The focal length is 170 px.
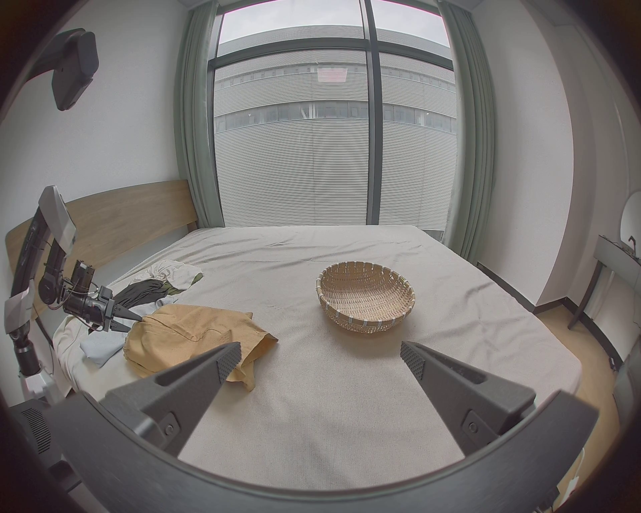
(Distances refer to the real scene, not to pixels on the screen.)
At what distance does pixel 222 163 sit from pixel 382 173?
1.39 m

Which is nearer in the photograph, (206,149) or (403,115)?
(403,115)

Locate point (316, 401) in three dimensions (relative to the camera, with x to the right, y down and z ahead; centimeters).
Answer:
(-0.6, 26.1, 25.8)

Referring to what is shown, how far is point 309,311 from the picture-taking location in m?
0.49

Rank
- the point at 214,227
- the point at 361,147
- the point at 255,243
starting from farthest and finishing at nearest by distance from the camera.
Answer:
the point at 214,227 → the point at 361,147 → the point at 255,243

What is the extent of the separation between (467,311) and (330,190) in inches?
50.84

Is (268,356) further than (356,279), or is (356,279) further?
(356,279)

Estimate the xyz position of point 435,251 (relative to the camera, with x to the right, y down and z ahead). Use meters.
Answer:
(0.640, -0.030, 0.854)

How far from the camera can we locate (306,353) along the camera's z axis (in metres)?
0.35

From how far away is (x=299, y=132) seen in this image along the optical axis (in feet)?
4.01

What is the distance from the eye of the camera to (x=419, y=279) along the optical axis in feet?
2.00

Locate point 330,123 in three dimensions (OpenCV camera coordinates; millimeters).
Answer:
(85, -1087, 1191)

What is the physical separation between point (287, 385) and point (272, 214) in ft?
4.61

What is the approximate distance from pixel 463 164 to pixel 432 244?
82.1cm

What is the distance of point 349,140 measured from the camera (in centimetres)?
124.7

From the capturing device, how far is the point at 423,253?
0.83 m

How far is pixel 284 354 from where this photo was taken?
13.98 inches

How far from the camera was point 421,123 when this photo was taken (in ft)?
3.44

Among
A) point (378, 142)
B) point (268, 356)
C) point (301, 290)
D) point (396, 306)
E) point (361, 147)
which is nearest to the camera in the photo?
point (268, 356)

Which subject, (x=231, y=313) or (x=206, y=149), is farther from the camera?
(x=206, y=149)

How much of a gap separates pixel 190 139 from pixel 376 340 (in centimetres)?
183.6

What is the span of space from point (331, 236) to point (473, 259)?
1.36 meters

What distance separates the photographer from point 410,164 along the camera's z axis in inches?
47.03
